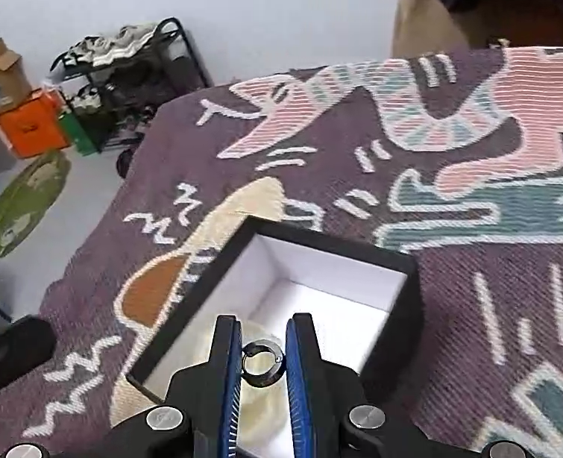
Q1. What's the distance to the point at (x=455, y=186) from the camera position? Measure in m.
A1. 0.31 meters

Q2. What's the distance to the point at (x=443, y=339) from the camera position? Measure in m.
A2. 0.24 meters

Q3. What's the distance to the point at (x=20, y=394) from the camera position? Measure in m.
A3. 0.28 meters

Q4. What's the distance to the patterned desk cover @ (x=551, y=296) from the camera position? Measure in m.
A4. 0.23 meters

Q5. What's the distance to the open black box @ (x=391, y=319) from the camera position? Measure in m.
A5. 0.19 meters

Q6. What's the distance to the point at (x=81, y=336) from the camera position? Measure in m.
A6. 0.31 meters

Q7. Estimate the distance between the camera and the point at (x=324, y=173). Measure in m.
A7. 0.36 meters

